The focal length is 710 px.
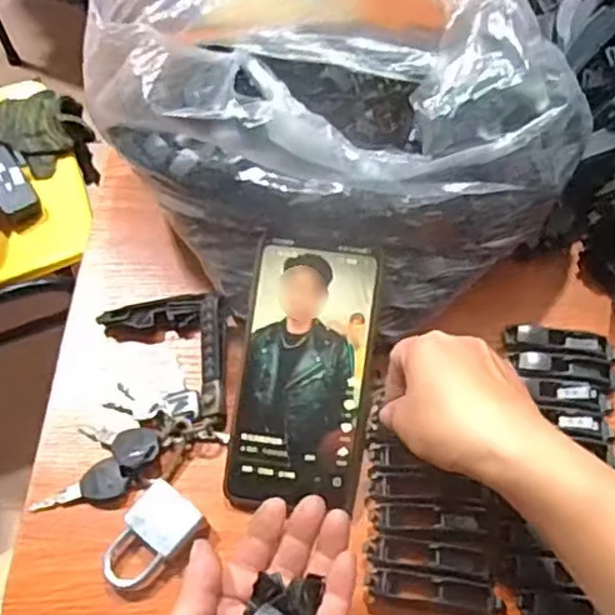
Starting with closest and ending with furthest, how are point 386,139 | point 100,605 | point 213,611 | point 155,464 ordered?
point 213,611, point 100,605, point 155,464, point 386,139

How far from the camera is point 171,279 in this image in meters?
0.519

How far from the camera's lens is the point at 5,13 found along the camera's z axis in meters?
1.497

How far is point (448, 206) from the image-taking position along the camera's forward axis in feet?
1.386

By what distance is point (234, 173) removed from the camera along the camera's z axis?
434mm

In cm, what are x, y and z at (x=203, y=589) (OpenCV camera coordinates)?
(-4.9, 13.2, 32.6)

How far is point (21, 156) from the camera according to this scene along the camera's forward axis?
99.0 cm

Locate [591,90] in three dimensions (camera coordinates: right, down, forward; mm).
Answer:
(202, -153, 511)

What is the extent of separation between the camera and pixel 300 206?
0.431 meters

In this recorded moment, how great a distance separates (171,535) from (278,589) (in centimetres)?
9.2

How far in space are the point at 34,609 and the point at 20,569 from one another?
0.090ft

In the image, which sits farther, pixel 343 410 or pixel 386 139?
pixel 386 139

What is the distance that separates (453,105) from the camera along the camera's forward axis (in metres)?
0.421

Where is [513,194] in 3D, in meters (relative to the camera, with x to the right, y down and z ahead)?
(0.122, -0.067, 0.424)

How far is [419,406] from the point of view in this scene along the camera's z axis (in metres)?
0.348

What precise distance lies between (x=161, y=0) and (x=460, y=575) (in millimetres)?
412

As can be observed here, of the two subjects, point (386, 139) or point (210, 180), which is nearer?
point (210, 180)

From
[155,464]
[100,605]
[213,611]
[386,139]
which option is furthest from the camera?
[386,139]

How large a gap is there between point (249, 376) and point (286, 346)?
0.029 meters

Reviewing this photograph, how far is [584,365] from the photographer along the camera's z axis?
444 millimetres

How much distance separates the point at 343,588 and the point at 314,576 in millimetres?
15
